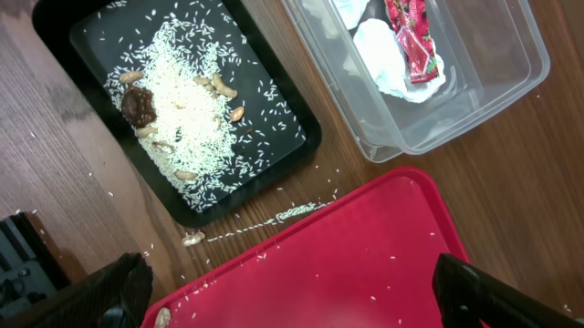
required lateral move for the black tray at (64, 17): left
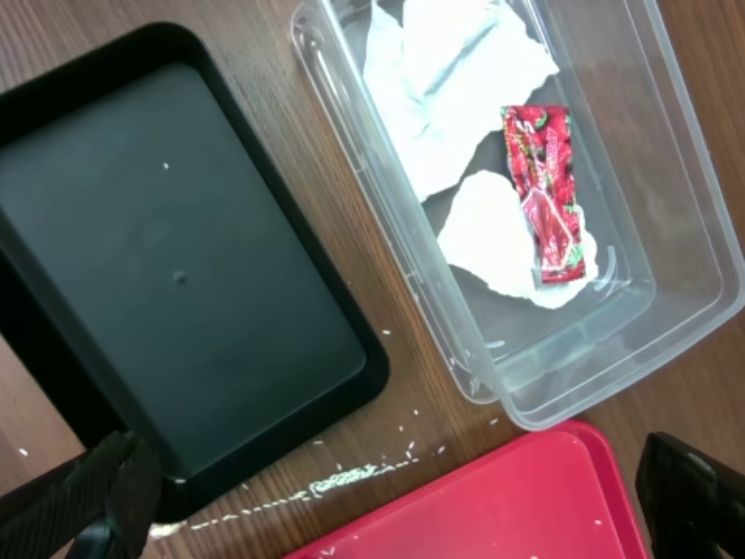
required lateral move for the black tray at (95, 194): left
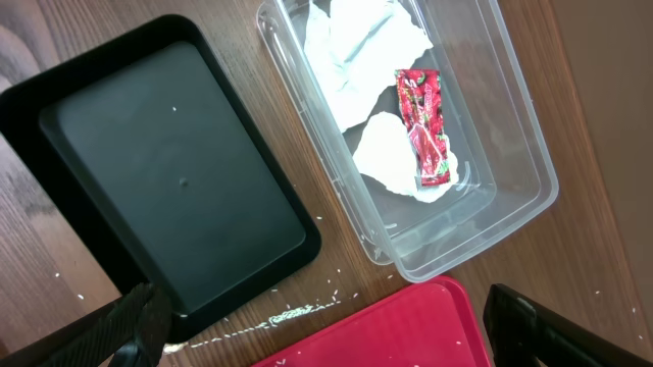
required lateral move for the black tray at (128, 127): left
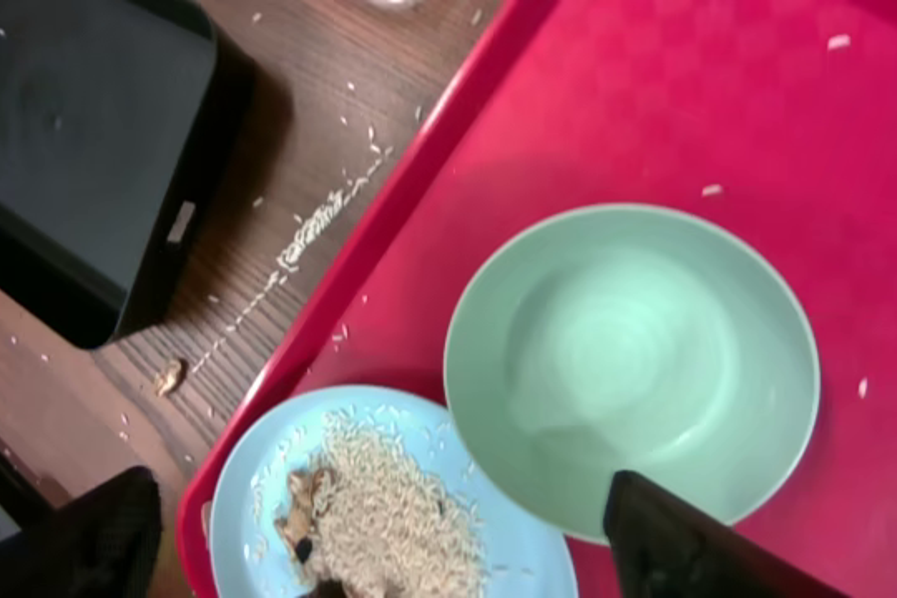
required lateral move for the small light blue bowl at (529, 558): right
